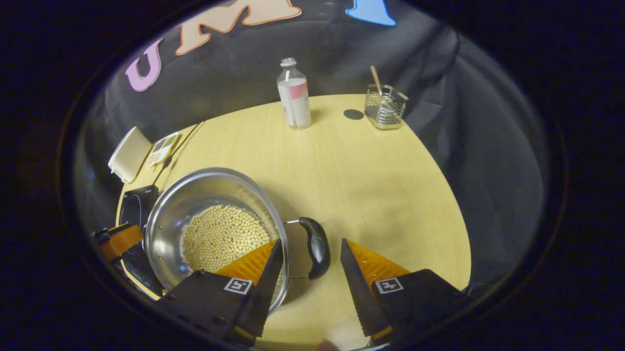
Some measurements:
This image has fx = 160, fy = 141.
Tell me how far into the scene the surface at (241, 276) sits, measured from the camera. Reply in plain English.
The surface at (241, 276) is at a depth of 7.9 centimetres.
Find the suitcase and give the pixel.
I don't see the suitcase anywhere in the frame.
